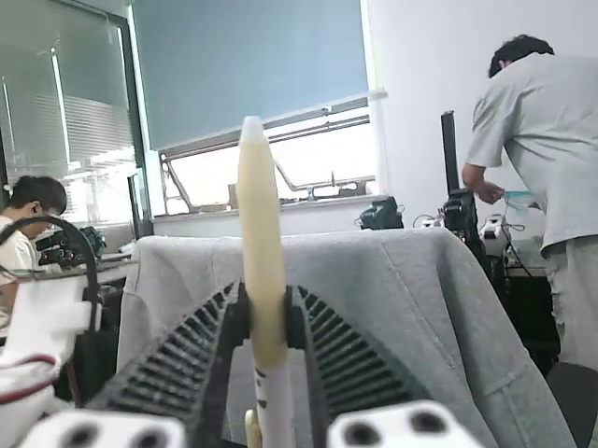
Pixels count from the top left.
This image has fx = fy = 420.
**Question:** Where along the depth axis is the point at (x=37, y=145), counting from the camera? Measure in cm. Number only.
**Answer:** 258.3

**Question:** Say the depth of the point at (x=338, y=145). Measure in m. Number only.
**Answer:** 2.214

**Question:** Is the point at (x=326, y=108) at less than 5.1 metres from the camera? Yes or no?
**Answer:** yes

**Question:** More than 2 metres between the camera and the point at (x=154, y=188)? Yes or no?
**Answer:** yes

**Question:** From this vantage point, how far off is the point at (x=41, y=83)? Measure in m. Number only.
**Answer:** 2.612

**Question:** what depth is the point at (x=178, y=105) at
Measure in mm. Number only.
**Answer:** 2759

